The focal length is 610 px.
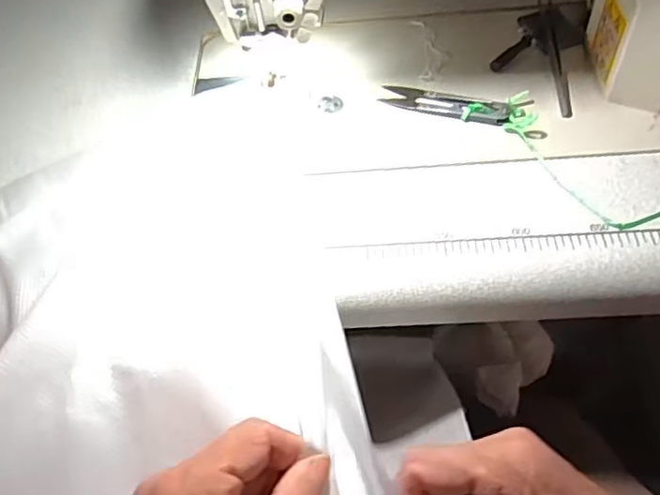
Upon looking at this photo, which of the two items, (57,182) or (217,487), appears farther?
(57,182)

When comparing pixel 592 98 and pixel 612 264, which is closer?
pixel 612 264

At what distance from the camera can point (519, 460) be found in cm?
23.7

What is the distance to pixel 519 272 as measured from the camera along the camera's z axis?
383 mm

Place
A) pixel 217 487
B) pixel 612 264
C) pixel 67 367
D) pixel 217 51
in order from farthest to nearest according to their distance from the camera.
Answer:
pixel 217 51 > pixel 612 264 > pixel 67 367 > pixel 217 487

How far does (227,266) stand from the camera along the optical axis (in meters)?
0.39

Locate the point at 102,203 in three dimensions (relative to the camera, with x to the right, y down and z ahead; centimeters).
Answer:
(-15.4, -3.0, 41.6)

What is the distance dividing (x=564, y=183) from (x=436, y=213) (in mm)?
89

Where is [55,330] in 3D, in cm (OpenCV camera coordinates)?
(-15.7, 4.8, 35.2)

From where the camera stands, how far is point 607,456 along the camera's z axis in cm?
53.3

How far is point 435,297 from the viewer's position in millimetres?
391

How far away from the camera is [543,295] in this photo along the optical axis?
38.6 centimetres

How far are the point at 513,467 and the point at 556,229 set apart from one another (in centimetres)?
20.1

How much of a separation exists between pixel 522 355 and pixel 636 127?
0.700ft

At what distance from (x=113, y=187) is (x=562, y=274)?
30.5 cm

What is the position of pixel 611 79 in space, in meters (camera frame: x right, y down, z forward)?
(0.203, -0.121, 0.444)

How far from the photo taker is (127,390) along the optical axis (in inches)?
13.28

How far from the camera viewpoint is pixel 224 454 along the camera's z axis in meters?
0.23

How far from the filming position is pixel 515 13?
51.6 centimetres

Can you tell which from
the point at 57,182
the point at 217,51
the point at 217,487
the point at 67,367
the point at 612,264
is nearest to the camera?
the point at 217,487

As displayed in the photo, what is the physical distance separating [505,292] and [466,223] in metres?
0.05

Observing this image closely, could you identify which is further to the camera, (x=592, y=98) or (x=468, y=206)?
(x=592, y=98)

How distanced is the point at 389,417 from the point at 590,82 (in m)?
0.38
